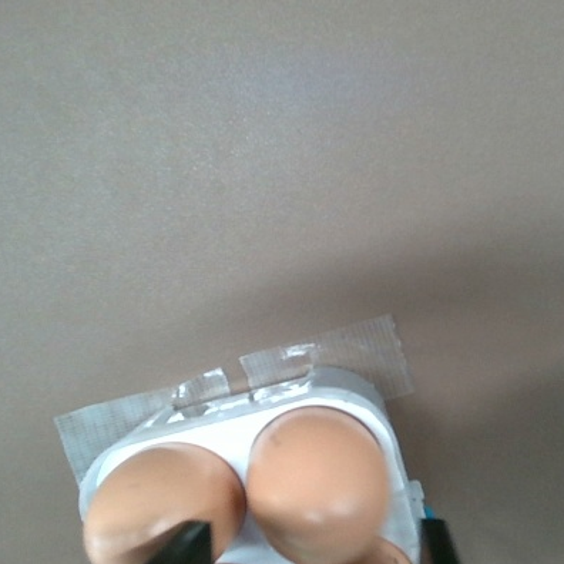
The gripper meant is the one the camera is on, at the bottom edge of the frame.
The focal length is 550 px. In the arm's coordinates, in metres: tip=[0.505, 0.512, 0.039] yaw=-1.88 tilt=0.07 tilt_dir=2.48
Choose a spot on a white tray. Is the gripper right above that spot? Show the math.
White tray: at (376, 405)
Where the gripper would land: (314, 544)
Gap right in the picture ≈ 0.019 m
Gap up in the picture ≈ 0.035 m
Picture right, in the arm's axes = (cos(yaw), sin(yaw)) = (cos(-1.88), sin(-1.88)) = (-0.304, -0.953)
Picture up, in the arm's axes = (-sin(yaw), cos(yaw)) = (0.953, -0.304)
Move = gap right × picture right + gap up × picture up = 0.019 × (-0.304, -0.953) + 0.035 × (0.953, -0.304) = (0.028, -0.029) m
Goal = tip + move = (0.505, 0.512) + (0.028, -0.029) = (0.533, 0.483) m
Distance to move = √(0.028² + (-0.029)²) = 0.040 m
Lined up (within 0.02 m)? 0.040 ≥ 0.02, so no
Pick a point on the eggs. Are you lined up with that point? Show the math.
Eggs: at (319, 482)
Where the gripper would land: (314, 544)
Gap right in the picture ≈ 0.002 m
Gap up in the picture ≈ 0.022 m
Picture right, in the arm's axes = (cos(yaw), sin(yaw)) = (cos(-1.88), sin(-1.88)) = (-0.304, -0.953)
Picture up, in the arm's axes = (-sin(yaw), cos(yaw)) = (0.953, -0.304)
Move = gap right × picture right + gap up × picture up = 0.002 × (-0.304, -0.953) + 0.022 × (0.953, -0.304) = (0.020, -0.009) m
Goal = tip + move = (0.505, 0.512) + (0.020, -0.009) = (0.525, 0.503) m
Distance to move = √(0.020² + (-0.009)²) = 0.022 m
Lined up (within 0.02 m)? 0.022 ≥ 0.02, so no
